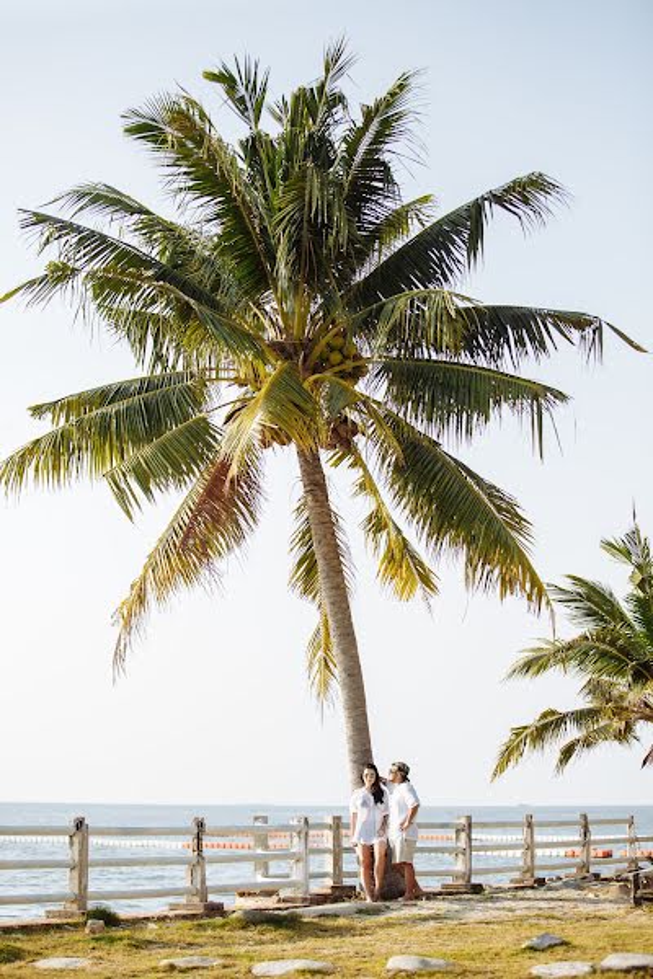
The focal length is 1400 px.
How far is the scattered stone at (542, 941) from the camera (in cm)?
1213.7
